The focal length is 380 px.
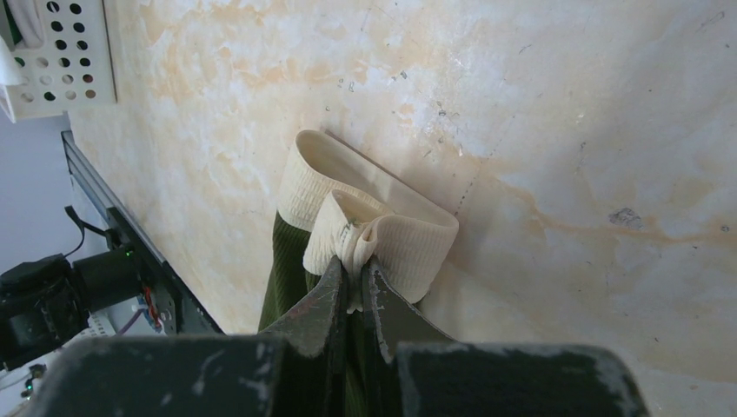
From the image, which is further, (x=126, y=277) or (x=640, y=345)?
(x=126, y=277)

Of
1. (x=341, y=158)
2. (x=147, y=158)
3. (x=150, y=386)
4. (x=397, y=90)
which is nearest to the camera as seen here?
(x=150, y=386)

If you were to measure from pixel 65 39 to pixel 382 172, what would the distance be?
34.1cm

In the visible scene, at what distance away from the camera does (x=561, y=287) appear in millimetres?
125

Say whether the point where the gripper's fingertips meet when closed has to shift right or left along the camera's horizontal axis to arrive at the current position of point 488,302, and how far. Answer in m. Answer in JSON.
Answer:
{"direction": "right", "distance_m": 0.051}

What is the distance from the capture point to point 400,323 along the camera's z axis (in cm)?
8.2

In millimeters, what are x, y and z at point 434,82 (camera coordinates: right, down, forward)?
(24, -47, 136)

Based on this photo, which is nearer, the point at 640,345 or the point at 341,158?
the point at 640,345

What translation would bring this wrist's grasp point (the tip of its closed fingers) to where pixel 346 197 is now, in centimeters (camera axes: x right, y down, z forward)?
(-0.5, -2.6, 0.2)

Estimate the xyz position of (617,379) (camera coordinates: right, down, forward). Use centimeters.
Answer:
(2.1, 1.4, 3.1)

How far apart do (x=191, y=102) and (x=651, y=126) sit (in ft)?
0.89

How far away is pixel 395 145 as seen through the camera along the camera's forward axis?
15.6 centimetres

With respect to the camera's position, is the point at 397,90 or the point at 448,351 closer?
the point at 448,351

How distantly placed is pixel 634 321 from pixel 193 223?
321 mm

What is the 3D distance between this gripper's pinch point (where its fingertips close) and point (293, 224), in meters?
0.05

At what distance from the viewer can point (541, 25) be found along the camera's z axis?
10.8 cm

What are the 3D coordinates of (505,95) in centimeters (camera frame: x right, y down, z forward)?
(4.4, -3.8, 12.1)

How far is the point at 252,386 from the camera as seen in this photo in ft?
0.10

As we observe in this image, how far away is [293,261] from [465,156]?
104mm

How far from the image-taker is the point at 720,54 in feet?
0.28

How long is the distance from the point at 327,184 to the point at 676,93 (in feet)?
0.39

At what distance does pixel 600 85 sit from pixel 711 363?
8.3 cm

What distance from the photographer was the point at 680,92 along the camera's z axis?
92 mm

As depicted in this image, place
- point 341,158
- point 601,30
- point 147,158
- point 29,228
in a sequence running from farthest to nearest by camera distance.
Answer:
point 29,228, point 147,158, point 341,158, point 601,30

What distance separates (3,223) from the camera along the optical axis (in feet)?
1.98

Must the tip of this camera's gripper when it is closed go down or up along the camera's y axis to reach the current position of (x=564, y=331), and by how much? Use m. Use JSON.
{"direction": "down", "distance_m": 0.021}

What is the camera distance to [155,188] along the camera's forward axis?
0.37 metres
